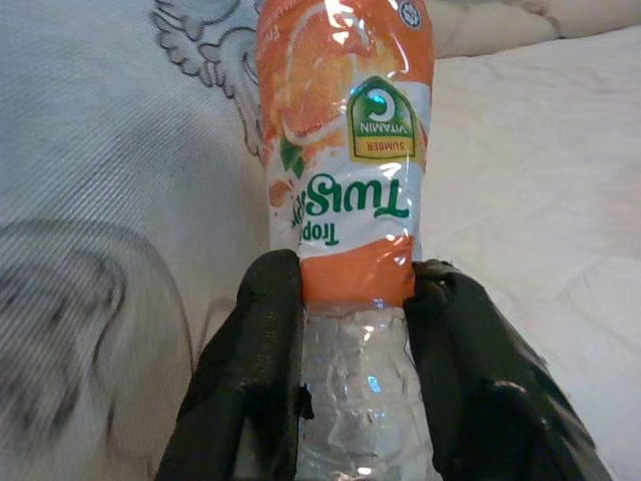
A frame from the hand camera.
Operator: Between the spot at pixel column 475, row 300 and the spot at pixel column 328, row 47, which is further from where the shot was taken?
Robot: spot at pixel column 328, row 47
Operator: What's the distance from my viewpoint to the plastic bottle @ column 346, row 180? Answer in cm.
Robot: 9.1
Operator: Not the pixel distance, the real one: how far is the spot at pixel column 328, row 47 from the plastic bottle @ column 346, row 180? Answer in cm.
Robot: 3.4
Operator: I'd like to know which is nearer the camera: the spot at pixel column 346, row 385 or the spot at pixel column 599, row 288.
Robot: spot at pixel column 346, row 385
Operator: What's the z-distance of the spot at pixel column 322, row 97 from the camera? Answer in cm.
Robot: 9.7
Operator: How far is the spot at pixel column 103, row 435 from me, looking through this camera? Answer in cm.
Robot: 9.7
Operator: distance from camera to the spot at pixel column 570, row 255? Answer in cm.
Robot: 42.4
